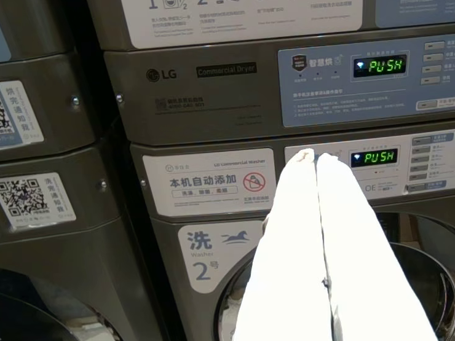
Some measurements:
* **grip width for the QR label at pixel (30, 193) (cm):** 9.7
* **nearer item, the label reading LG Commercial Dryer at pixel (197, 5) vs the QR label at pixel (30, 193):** label reading LG Commercial Dryer
